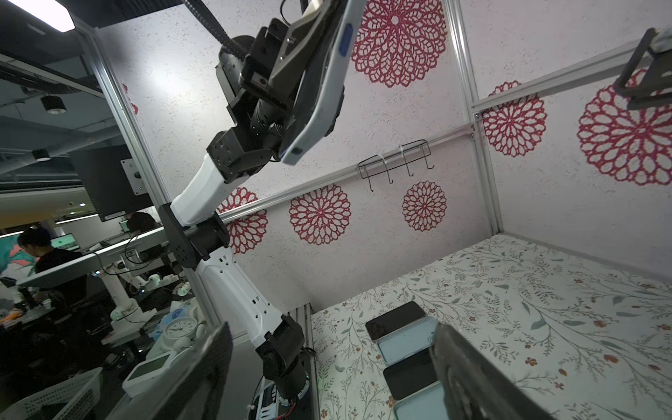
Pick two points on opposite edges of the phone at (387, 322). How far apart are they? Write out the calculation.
Actual size ≈ 14.6 cm
Endpoints: (368, 332), (420, 307)
Size in the image = √((420 - 368)² + (332 - 307)²) = 58 px
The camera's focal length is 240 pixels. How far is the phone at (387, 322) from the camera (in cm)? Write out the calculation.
Depth = focal length × actual size / size in the image = 240 × 14.6 / 58 = 60.4 cm
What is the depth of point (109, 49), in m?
0.645
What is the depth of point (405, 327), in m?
0.566
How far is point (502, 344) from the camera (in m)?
0.451
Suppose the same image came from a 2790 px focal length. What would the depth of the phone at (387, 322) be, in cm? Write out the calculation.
Depth = focal length × actual size / size in the image = 2790 × 14.6 / 58 = 702.3 cm
